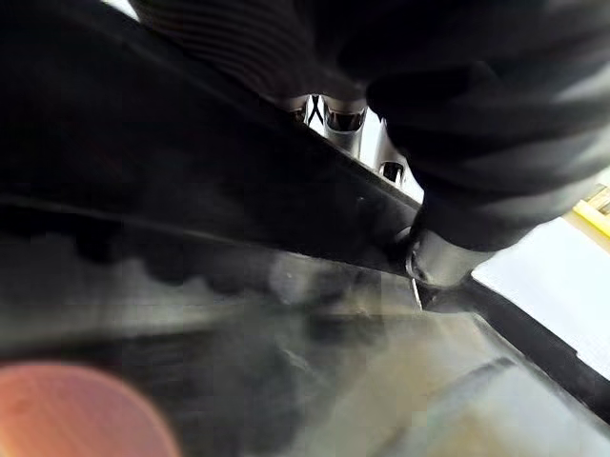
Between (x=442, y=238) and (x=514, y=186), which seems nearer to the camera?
(x=514, y=186)

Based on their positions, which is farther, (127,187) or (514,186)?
(127,187)

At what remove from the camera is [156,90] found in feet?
0.226

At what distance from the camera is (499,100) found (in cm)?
4.7

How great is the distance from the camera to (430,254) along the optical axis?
90 millimetres

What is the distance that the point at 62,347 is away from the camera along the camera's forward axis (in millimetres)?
65

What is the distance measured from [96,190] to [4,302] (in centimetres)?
3.1

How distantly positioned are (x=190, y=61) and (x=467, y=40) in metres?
0.058

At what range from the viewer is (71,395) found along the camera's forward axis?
0.060 meters

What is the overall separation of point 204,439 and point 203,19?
9.2 centimetres

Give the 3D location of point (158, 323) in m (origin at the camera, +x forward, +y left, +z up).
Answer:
(0.082, 0.042, -0.021)

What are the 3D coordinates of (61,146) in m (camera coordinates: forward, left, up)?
(0.068, 0.057, 0.023)

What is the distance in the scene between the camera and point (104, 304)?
7.7 centimetres

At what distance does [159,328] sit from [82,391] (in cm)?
2.2

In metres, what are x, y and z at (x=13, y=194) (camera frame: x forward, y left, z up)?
(0.069, 0.069, 0.012)

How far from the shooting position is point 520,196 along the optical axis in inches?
2.45

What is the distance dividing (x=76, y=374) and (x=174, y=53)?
0.238ft

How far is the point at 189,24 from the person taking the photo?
0.204ft

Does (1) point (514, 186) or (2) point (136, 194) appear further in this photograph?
(2) point (136, 194)

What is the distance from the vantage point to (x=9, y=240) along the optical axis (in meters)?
0.068

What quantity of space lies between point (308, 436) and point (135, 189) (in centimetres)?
8.4
